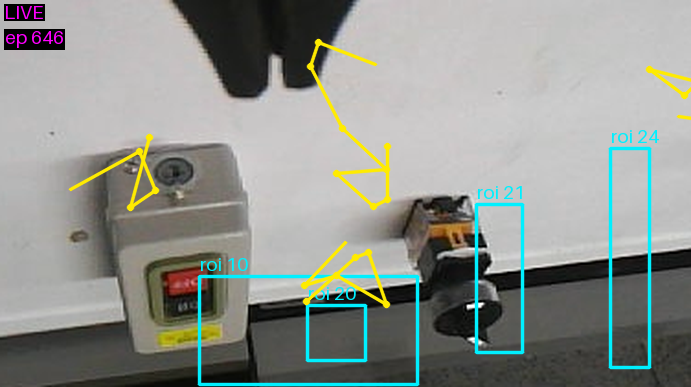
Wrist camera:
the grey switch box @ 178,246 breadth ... 6 centimetres.
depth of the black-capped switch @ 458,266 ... 44 centimetres.
